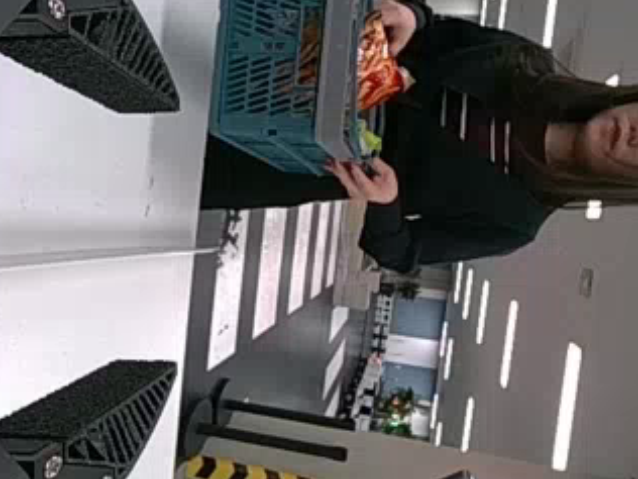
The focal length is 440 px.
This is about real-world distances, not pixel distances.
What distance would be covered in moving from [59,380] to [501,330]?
7.22 metres

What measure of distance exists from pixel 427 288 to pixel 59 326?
52.235ft

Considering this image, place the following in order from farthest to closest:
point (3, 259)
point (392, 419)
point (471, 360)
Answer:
1. point (392, 419)
2. point (471, 360)
3. point (3, 259)

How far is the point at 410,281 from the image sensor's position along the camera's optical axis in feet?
51.84

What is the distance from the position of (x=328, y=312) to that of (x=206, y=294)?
4.15 metres

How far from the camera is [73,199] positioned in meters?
0.47

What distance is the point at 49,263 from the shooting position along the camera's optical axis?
39.2 cm

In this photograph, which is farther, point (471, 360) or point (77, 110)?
point (471, 360)

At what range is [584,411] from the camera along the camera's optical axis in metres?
3.53

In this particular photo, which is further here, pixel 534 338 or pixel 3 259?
pixel 534 338

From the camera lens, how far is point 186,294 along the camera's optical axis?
2.377ft

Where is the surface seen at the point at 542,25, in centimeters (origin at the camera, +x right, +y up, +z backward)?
(347.4, 333.9, -656.8)

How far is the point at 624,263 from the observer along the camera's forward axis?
3181 mm

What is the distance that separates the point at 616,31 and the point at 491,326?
515.4 centimetres

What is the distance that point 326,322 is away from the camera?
6509 mm

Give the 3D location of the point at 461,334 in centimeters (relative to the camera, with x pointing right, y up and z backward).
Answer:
(355.7, -236.7, -1075.2)

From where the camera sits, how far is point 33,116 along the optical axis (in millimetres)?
417

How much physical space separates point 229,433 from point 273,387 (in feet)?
5.48

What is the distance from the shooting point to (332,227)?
5997 mm

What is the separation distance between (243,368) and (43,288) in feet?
9.83

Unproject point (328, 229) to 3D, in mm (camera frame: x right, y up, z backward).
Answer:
(129, 135, -5794)

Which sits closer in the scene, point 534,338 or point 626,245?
point 626,245

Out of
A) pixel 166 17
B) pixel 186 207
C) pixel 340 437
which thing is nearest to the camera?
pixel 166 17
